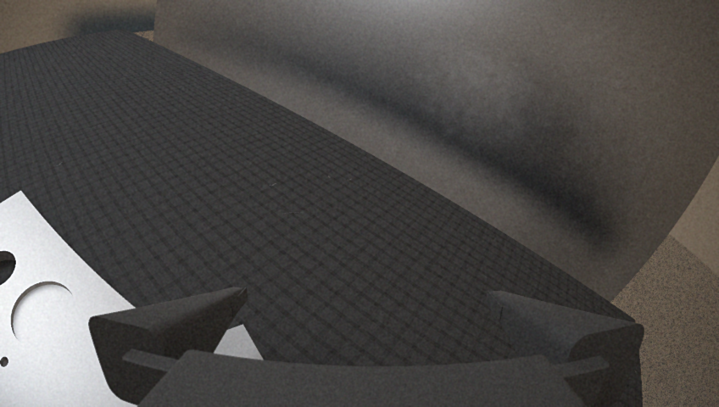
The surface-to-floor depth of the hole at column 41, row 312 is 0.3 cm.
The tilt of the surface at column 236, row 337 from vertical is 90 degrees.
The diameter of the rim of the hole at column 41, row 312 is 4.6 cm.
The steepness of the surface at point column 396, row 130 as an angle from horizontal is 90 degrees.
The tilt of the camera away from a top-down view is 56 degrees.
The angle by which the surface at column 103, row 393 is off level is 0 degrees.
